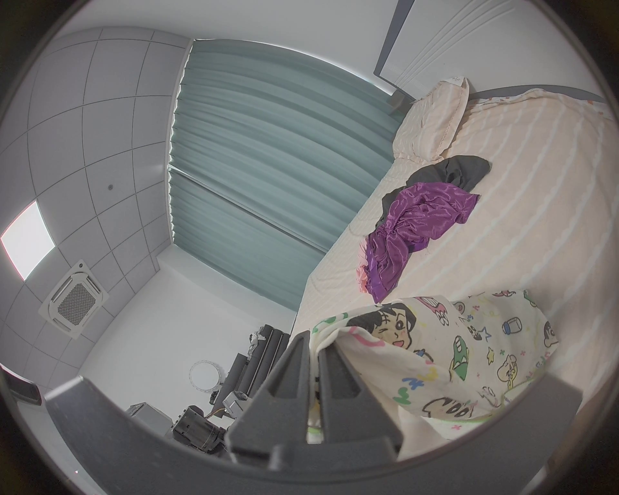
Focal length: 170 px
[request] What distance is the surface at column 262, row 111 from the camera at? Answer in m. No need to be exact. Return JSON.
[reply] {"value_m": 1.3}
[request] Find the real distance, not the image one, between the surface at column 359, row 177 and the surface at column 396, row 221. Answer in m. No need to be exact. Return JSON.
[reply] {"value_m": 1.2}
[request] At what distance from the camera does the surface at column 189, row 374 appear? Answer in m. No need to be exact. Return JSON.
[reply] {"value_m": 1.9}
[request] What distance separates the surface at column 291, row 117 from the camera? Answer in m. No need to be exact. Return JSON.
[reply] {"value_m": 1.3}
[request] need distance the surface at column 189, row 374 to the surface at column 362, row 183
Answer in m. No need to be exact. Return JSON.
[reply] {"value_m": 3.6}
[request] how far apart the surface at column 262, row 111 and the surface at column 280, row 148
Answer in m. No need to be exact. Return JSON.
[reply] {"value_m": 0.4}
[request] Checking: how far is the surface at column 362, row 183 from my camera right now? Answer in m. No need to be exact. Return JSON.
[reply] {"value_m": 1.5}
